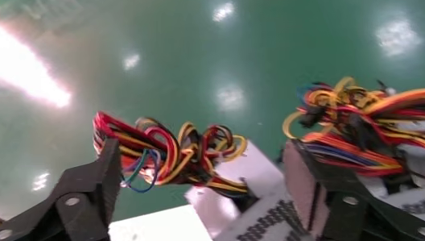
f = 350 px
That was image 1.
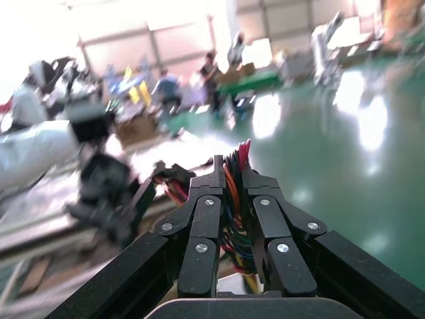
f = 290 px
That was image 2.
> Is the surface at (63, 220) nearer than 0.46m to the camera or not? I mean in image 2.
no
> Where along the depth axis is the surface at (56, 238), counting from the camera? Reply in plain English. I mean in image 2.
The camera is 1.064m from the surface at (56, 238).
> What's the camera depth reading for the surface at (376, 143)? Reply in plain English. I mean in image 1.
The depth is 0.267m.
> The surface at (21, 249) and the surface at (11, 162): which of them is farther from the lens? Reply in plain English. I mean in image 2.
The more distant is the surface at (21, 249).
